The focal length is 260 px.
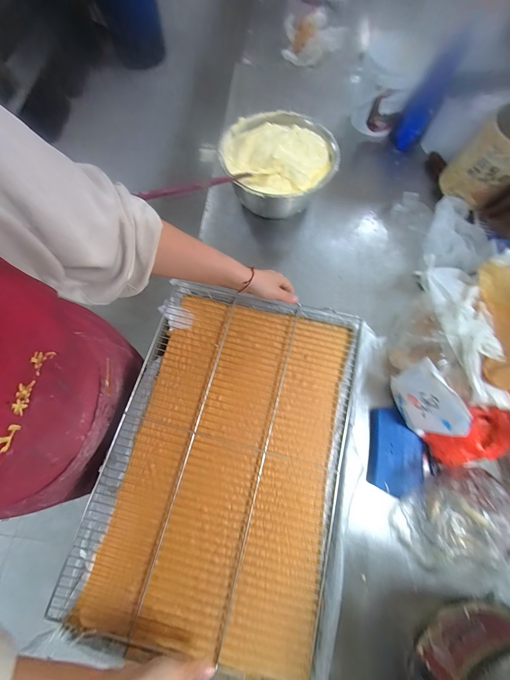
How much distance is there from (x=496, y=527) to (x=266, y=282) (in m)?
0.502

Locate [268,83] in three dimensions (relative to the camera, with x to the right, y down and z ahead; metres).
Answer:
(0.040, -0.771, 0.788)

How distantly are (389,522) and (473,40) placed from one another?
899 millimetres

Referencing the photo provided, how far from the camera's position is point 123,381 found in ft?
1.790

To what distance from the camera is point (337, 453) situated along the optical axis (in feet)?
1.503

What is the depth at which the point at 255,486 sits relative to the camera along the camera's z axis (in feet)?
1.466

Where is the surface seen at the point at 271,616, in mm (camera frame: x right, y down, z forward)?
(24, 413, 392)

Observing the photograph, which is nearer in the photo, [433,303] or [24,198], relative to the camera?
[24,198]

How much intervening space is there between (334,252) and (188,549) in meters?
0.646

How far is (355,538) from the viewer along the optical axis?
45.4 cm

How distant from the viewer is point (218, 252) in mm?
406

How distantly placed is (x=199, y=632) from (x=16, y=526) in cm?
108.4

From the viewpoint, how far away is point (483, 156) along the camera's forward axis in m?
0.520

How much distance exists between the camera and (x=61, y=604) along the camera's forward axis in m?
0.382

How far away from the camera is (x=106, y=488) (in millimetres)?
432

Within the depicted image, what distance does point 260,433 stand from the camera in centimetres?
47.4

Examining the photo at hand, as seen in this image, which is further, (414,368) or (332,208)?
(332,208)

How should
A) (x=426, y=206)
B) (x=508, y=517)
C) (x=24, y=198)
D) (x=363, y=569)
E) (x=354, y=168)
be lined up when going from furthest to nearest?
(x=354, y=168)
(x=426, y=206)
(x=363, y=569)
(x=508, y=517)
(x=24, y=198)

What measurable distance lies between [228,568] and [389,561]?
0.870ft

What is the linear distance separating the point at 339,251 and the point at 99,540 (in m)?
0.713

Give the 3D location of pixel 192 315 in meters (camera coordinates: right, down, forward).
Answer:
(-0.125, -0.049, 0.530)

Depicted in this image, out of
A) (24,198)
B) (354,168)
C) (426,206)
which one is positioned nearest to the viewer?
(24,198)

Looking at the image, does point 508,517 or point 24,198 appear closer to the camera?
point 24,198
